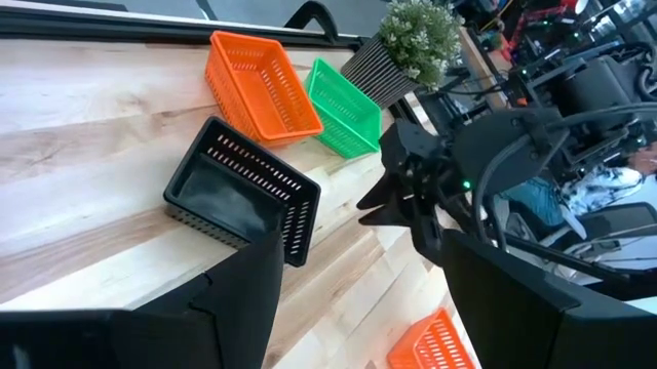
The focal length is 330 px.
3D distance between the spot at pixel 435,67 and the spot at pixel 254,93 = 13.4 inches
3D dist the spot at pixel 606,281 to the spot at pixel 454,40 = 22.4 inches
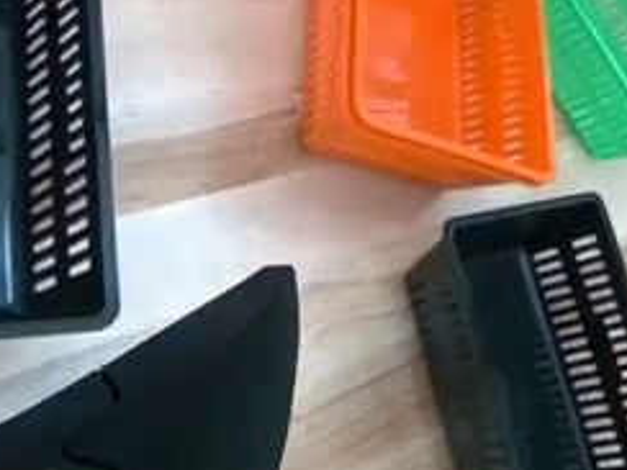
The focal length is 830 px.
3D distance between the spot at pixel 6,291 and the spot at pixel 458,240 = 7.4 inches
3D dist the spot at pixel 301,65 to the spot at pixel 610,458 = 9.8 inches
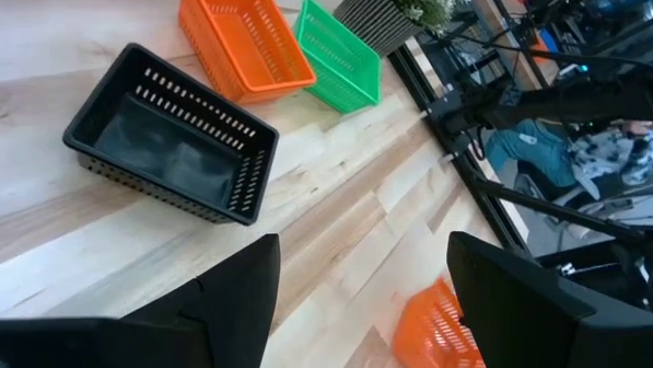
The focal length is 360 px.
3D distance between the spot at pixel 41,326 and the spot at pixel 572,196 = 117.6 inches
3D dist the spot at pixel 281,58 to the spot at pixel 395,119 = 11.6 inches
